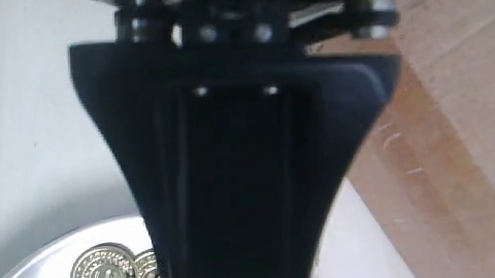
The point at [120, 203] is 0 mm above the tabletop.
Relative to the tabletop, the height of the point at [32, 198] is 0 mm.
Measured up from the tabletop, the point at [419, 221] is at 48 mm.
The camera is 284 mm above the tabletop.
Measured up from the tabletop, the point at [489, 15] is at 107 mm.
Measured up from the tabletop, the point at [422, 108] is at 99 mm.
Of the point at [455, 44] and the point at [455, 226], the point at [455, 226] is lower.
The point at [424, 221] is 52 mm above the tabletop.
